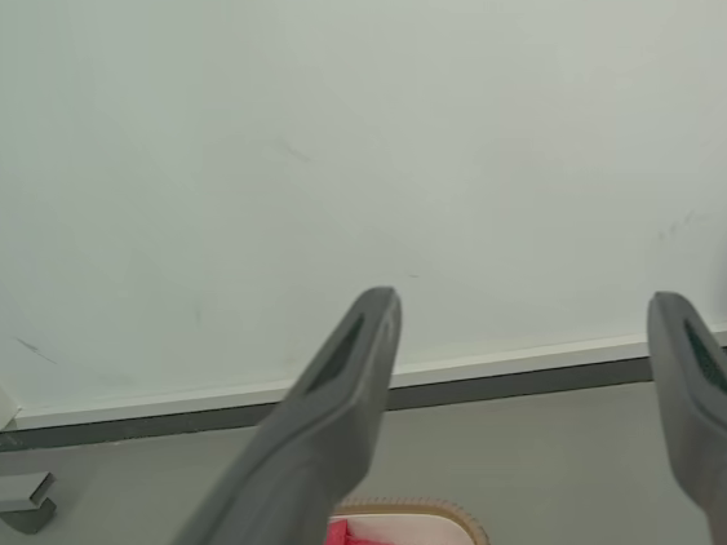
<question>does pixel (594, 310) exceed 150 cm in distance from the camera
True or false?</question>
<answer>False.</answer>
<question>For pixel (386, 322) and pixel (158, 479), which is farther from the camera?</question>
<answer>Pixel (158, 479).</answer>
<question>Quick one: pixel (171, 518) or pixel (289, 200), which is farther out from the camera?</question>
<answer>Pixel (171, 518).</answer>
<question>I'm checking: pixel (74, 444) further than 55 cm from the camera? True or false?</question>
<answer>True.</answer>
<question>What's the camera depth reading for pixel (39, 380), in centimetres?</question>
<answer>Around 99.6 cm.</answer>
<question>I'm wondering how far pixel (39, 380) is from pixel (158, 479). I need it in centimetres.</question>
<answer>Around 22.7 cm.</answer>
